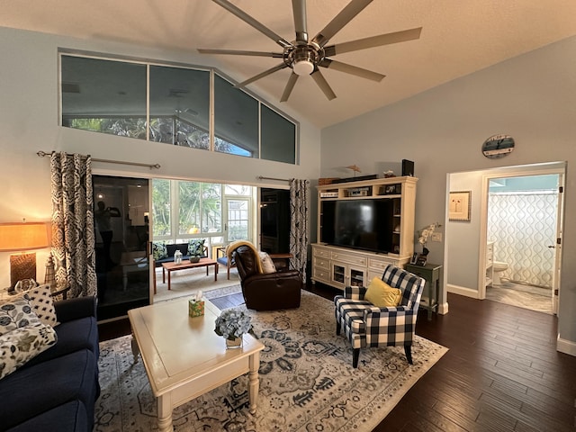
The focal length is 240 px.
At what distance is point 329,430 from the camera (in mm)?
1660

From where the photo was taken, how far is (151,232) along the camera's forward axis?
3648mm

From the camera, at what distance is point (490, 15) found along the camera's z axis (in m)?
2.29

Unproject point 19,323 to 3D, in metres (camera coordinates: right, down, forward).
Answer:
(-1.93, 0.77, 1.72)

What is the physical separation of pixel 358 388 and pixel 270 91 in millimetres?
4619

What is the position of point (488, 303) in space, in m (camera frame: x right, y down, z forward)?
(3.24, 1.42, 3.88)

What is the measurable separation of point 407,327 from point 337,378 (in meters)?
0.81

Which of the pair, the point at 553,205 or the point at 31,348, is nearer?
the point at 31,348

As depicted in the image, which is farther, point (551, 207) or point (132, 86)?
point (551, 207)

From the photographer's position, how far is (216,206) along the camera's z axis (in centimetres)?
692

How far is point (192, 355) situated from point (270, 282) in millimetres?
1783

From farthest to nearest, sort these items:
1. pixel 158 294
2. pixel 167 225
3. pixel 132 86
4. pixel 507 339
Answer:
pixel 167 225, pixel 158 294, pixel 132 86, pixel 507 339

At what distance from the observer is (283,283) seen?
3514 millimetres

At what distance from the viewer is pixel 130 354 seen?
8.21 ft

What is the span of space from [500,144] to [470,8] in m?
1.55

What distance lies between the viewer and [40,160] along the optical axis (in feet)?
9.33

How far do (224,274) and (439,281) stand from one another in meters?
4.31

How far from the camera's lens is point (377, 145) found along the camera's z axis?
4309 millimetres

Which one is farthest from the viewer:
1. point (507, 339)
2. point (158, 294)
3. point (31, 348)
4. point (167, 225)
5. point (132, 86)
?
point (167, 225)

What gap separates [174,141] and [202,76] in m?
1.25

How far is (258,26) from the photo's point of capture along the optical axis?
1.70 metres

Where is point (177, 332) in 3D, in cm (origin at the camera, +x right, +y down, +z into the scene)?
(-93, 98, 202)

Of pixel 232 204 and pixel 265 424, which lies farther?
pixel 232 204
